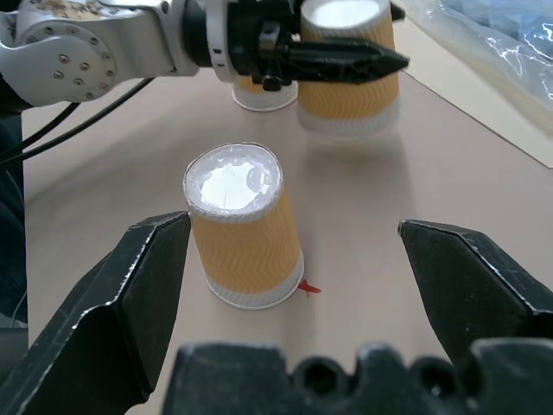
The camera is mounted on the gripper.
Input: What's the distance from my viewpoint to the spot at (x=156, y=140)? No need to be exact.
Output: 327 mm
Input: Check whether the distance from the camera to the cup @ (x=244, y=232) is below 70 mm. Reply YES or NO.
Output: NO
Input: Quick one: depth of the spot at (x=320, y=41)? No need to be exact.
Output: 207 mm
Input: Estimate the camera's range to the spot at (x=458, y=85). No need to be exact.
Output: 350 mm
